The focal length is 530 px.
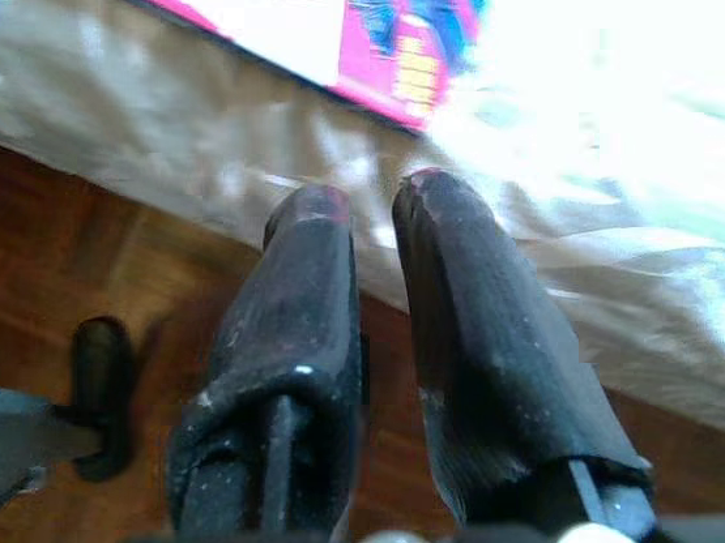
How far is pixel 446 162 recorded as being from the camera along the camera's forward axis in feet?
0.88

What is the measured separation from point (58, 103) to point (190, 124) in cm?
7.7

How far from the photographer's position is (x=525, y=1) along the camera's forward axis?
0.842ft

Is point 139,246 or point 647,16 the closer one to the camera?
point 647,16

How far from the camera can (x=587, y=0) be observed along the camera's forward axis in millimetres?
259

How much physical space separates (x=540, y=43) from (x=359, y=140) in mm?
103

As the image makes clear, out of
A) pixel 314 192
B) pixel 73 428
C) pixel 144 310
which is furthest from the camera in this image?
pixel 144 310

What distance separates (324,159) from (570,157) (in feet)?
0.42

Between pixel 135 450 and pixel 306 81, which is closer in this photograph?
pixel 306 81

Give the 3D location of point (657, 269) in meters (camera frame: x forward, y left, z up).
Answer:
(0.271, -0.154, 0.001)

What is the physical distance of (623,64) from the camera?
261 millimetres

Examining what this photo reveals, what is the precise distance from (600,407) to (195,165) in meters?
0.27

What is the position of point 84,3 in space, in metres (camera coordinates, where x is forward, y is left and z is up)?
(0.259, 0.140, 0.135)

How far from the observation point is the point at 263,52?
25.0cm

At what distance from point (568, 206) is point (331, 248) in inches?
9.12

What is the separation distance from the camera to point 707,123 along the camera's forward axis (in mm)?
262

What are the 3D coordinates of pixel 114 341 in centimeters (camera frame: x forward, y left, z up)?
(71.8, 34.0, -9.5)

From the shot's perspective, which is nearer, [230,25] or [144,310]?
[230,25]

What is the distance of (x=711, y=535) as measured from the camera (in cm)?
5.8

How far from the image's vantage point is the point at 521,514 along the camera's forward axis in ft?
0.23

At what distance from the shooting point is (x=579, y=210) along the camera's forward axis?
0.27 metres

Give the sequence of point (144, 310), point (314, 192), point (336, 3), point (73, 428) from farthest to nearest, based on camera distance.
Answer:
point (144, 310), point (73, 428), point (336, 3), point (314, 192)

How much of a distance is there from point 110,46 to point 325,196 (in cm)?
24.3
